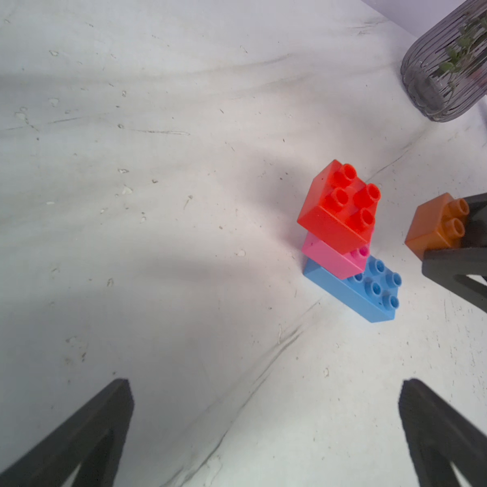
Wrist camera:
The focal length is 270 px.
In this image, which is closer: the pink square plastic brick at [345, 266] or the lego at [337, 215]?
The lego is in front.
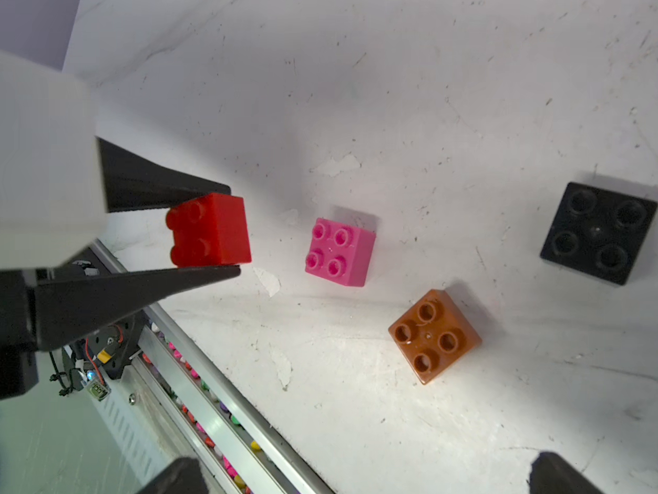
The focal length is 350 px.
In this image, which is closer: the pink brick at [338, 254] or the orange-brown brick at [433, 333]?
The orange-brown brick is in front.
